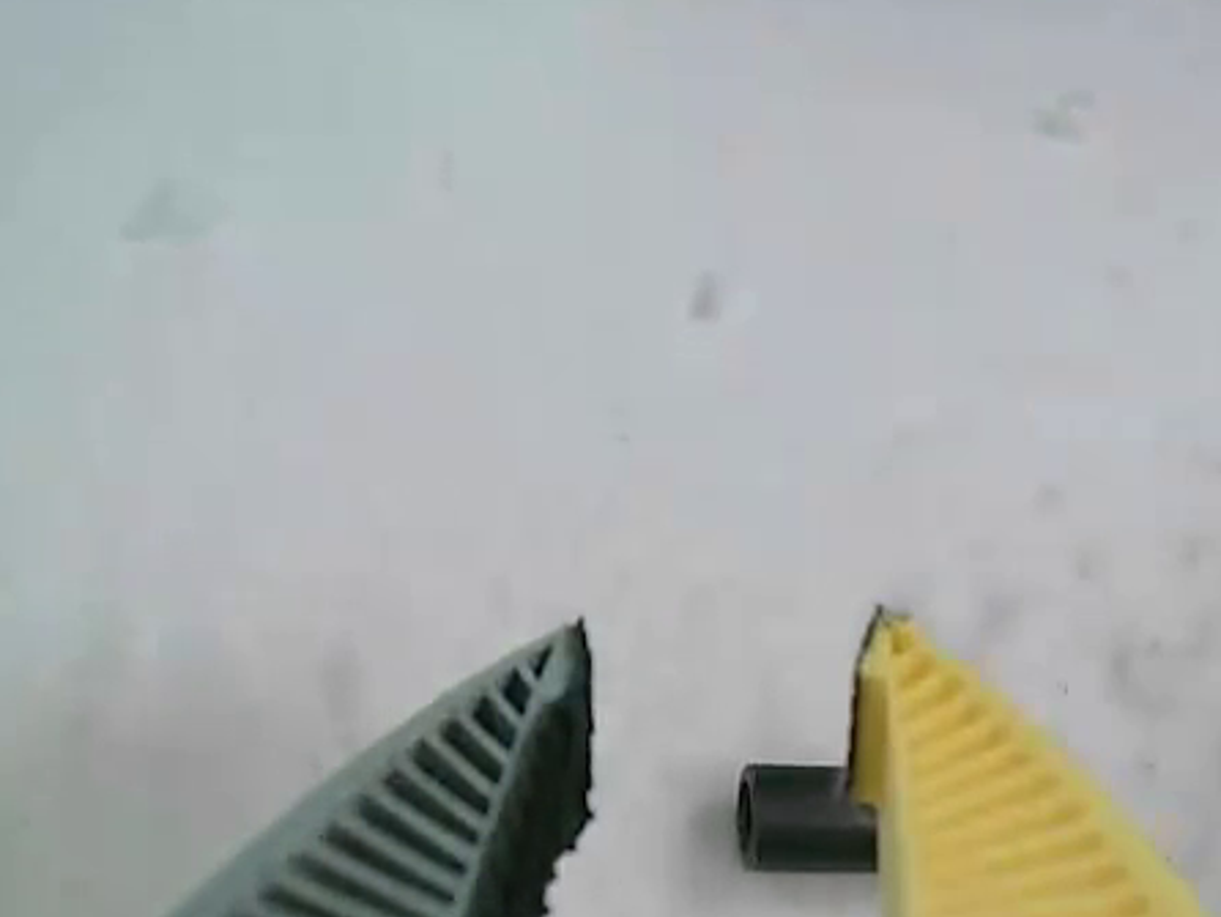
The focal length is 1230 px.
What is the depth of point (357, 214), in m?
0.297
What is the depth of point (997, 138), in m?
0.347
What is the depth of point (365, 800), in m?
0.096
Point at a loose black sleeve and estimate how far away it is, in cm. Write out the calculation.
Position in the image: (803, 814)
Edge pixels: (807, 765), (807, 871)
Apparent size = 871 - 765 = 106 px
True size ≈ 1.7 cm
Distance = focal length · true size / apparent size = 1230 · 1.7 / 106 = 19.7 cm
